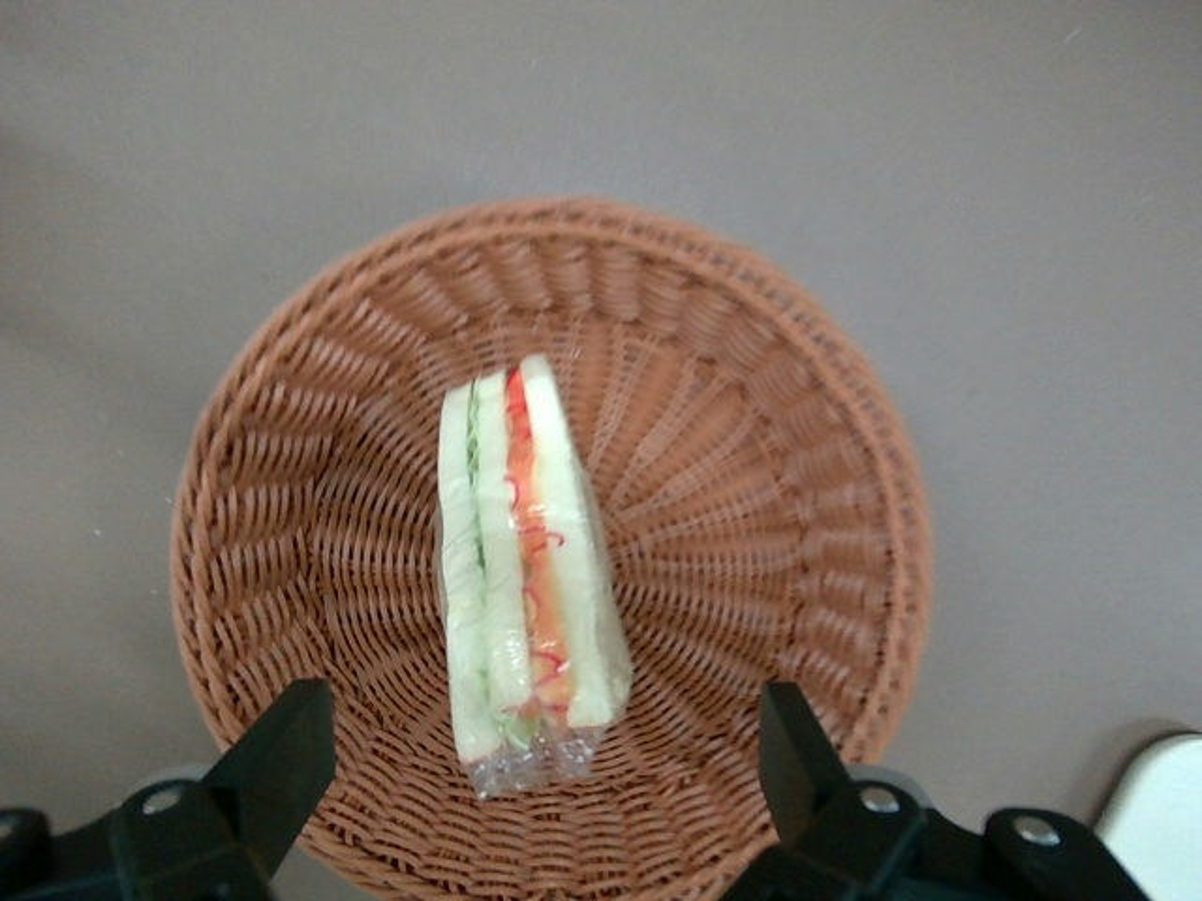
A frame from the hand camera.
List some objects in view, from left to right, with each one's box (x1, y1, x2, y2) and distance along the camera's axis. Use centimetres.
- brown wicker basket: [173, 199, 932, 899]; 31.9 cm
- wrapped sandwich: [438, 357, 631, 796]; 21.6 cm

